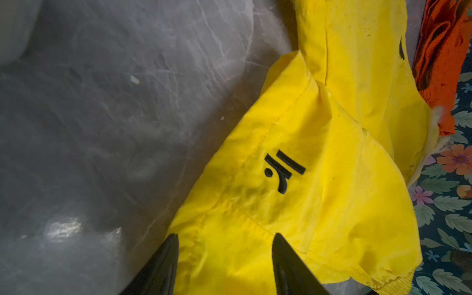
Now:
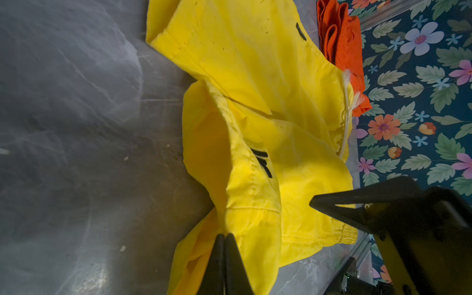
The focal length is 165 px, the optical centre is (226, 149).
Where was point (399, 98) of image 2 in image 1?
out of view
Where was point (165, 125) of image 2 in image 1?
[259, 94]
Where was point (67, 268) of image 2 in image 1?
[160, 207]
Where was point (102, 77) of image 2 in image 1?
[221, 28]
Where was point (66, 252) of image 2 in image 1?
[162, 192]
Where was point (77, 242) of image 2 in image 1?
[171, 186]
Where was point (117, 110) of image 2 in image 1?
[225, 66]
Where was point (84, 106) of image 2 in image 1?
[201, 54]
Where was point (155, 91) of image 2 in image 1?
[259, 55]
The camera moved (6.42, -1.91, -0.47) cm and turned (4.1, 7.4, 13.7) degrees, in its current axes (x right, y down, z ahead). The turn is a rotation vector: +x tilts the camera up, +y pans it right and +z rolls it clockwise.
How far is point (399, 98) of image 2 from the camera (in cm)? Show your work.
Same point in image 1: out of view, so can't triangulate
Depth ~ 57.2 cm
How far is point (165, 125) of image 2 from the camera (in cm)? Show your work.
Same point in image 1: (259, 94)
Lens distortion: small
Corrected for the turn = (259, 94) rotated by (-4.1, -7.4, -13.7) degrees = (225, 104)
Disparity in x = 225 - 165 = 60 px
Pixels from centre = 225 - 226 = -1 px
Depth = (focal length * move right - pixels from centre * move ahead) / disparity = (165 * 6.42 - (-1) * (-0.47)) / 60 = (1059.3 - 0.47) / 60 = 1058.83 / 60 = 17.6 cm
